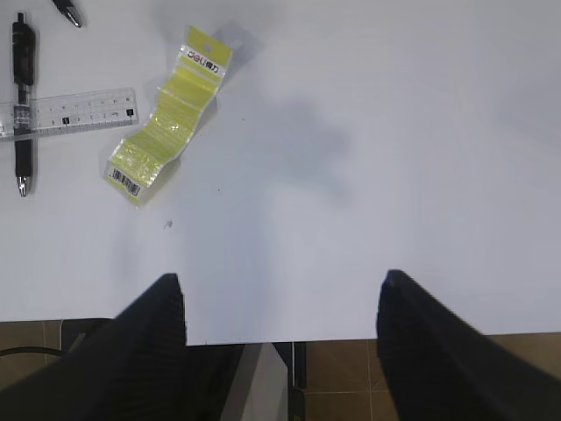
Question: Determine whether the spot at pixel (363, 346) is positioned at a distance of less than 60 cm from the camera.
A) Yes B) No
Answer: B

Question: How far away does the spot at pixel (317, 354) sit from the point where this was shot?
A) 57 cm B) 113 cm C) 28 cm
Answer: B

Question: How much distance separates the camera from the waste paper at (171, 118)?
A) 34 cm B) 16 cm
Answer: A

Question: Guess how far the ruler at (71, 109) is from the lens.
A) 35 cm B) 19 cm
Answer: A

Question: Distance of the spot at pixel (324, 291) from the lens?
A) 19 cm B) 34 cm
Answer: B

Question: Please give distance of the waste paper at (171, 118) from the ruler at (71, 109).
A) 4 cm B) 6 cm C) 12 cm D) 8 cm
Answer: D

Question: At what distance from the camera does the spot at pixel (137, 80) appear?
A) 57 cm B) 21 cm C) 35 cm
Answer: C

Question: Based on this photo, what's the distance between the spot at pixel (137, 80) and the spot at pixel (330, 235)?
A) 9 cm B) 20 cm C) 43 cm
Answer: B

